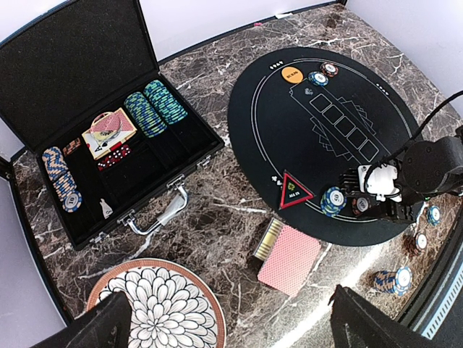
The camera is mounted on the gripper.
Operator: To avoid the black case at pixel (71, 67), does the gripper need to move down or up in the image?
Robot: Down
Operator: Can you confirm whether the gripper is to the right of the black case at pixel (71, 67)?
Robot: Yes
Operator: Is the red triangular marker at pixel (294, 193) currently positioned right of the claw?
Robot: Yes
Operator: Ignoring left and right, is the black case at pixel (71, 67) up or down from the red triangular marker at pixel (294, 193) in the picture?
Robot: Up
